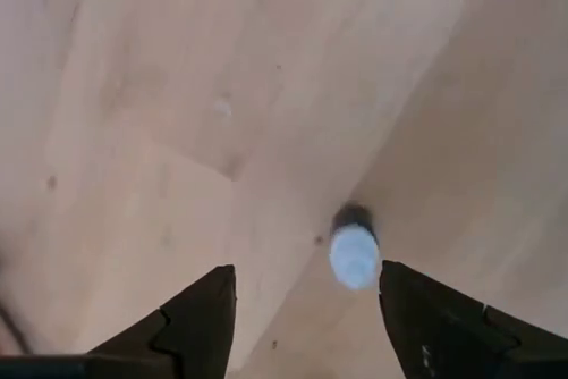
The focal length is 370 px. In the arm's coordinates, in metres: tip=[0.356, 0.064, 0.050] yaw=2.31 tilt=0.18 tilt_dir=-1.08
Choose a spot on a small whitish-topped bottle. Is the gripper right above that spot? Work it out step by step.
Small whitish-topped bottle: at (354, 252)
Where the gripper would land: (317, 207)
Error right in the picture ≈ 0.016 m
Error up in the picture ≈ -0.008 m
Picture right, in the arm's axes = (cos(yaw), sin(yaw)) = (cos(2.31), sin(2.31)) = (-0.674, 0.739)
Picture up, in the arm's axes = (-sin(yaw), cos(yaw)) = (-0.739, -0.674)
Move = error right · picture right + error up · picture up = 0.016 · (-0.674, 0.739) + (-0.008) · (-0.739, -0.674) = (-0.005, 0.017) m
Target = tip + move = (0.356, 0.064) + (-0.005, 0.017) = (0.351, 0.081) m
Length of the move = √((-0.005)² + 0.017²) = 0.018 m
Lined up (within 0.02 m)? 0.018 < 0.02, so yes
